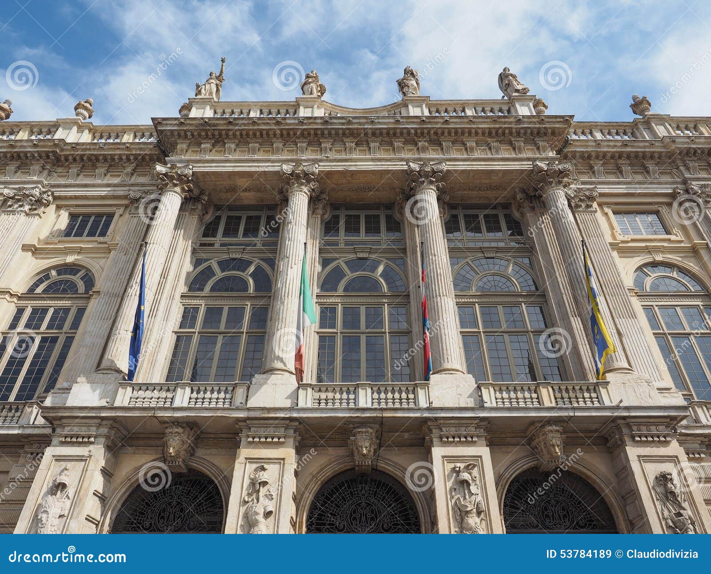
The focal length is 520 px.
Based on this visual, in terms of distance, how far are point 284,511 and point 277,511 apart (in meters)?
0.20

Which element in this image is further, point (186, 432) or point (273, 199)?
point (273, 199)

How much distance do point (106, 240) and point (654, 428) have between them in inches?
885

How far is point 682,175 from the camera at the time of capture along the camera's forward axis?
2483 cm

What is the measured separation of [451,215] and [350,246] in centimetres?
513

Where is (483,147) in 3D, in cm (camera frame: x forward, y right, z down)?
(2409, 599, -651)

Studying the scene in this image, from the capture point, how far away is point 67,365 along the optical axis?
1914 cm

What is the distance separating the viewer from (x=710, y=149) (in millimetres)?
25250

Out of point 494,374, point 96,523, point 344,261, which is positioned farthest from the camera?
point 344,261

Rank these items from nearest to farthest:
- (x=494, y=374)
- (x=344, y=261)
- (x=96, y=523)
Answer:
(x=96, y=523) < (x=494, y=374) < (x=344, y=261)

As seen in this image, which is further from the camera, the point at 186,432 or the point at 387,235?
the point at 387,235

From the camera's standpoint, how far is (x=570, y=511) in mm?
15570

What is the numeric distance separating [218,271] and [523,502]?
48.2 ft

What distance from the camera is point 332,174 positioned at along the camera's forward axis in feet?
76.3

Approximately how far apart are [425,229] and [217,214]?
33.5 feet

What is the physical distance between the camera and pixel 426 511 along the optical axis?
15.1 m

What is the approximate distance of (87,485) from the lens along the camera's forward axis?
1452cm

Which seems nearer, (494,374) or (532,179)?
(494,374)

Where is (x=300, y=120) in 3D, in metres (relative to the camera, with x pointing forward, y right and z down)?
(23.89, -2.56, -7.71)

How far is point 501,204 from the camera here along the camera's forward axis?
24.6m

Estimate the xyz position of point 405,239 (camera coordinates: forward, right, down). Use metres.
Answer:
(22.88, 2.22, -2.12)

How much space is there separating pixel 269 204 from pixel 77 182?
9406mm
